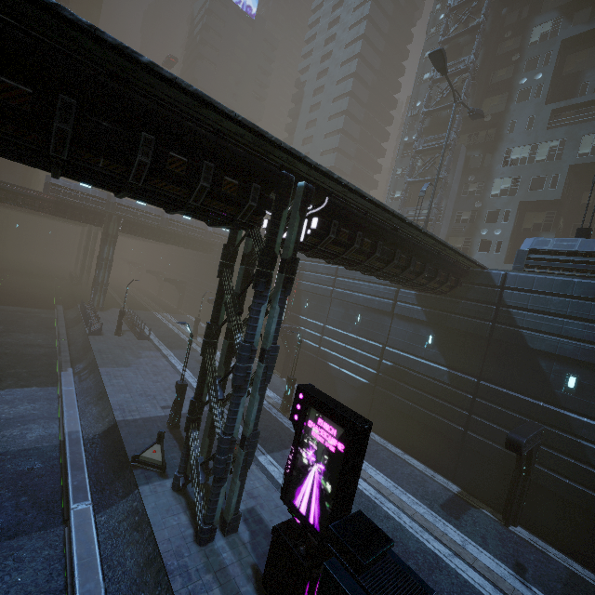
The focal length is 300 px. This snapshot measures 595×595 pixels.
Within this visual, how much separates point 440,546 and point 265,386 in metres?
9.80

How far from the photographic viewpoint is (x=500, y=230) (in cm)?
2891

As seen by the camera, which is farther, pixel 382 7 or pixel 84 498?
pixel 382 7

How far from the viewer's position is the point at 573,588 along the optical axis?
1123 centimetres

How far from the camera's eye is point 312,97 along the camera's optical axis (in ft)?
180

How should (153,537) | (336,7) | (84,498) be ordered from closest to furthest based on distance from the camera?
(153,537), (84,498), (336,7)

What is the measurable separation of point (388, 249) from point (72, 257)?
3585 inches

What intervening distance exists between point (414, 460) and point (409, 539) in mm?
6747

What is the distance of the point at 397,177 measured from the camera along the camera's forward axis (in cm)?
3884

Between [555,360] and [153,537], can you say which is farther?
[555,360]

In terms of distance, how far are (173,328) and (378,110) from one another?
49588mm

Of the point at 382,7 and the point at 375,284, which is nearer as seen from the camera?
the point at 375,284

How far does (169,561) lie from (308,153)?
56964 mm

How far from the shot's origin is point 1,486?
1124 cm

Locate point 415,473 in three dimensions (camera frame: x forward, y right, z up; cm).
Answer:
(1658, 655, -982)

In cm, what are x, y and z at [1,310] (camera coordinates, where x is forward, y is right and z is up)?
(3212, -3197, -136)

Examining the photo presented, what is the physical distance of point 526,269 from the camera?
15.6m

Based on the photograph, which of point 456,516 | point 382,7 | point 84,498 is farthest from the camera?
point 382,7

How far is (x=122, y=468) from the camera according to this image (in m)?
12.6

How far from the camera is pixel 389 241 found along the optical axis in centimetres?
1209

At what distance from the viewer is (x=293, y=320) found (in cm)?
2830

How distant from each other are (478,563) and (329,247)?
13227mm

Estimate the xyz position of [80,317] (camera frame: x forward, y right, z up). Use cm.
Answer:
(3281, -2394, -220)
